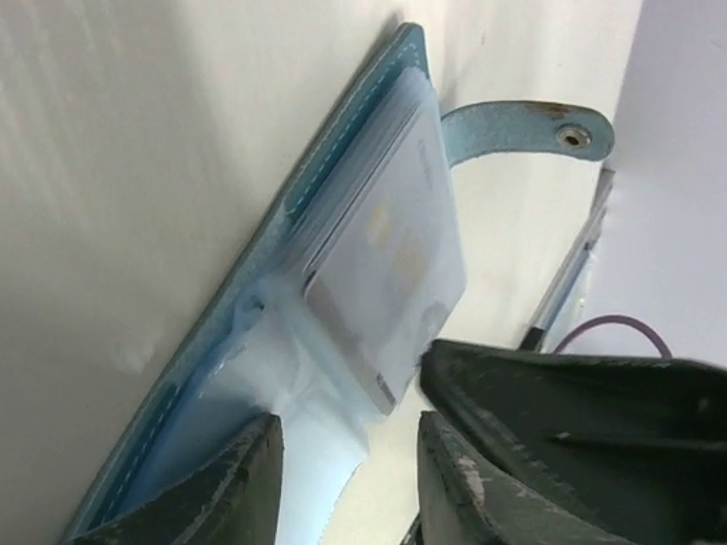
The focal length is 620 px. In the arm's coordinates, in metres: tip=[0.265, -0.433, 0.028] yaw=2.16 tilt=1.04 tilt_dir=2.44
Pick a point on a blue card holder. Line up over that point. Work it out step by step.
Blue card holder: pixel (492, 127)
Where the gripper would land: (309, 403)
Error right in the image ≈ 0.084 m
Error up in the image ≈ 0.047 m
Image right, in the arm's axes = (cos(yaw), sin(yaw)) = (cos(2.16), sin(2.16)) = (-0.556, 0.831)
Image up, in the arm's axes = (-sin(yaw), cos(yaw)) = (-0.831, -0.556)
Move = error right × image right + error up × image up = 0.084 × (-0.556, 0.831) + 0.047 × (-0.831, -0.556) = (-0.086, 0.044) m
New position = tip + move = (0.265, -0.433) + (-0.086, 0.044) = (0.179, -0.389) m
Length of the move = √((-0.086)² + 0.044²) = 0.097 m
Lined up before the move (within 0.02 m)? 0.097 ≥ 0.02, so no
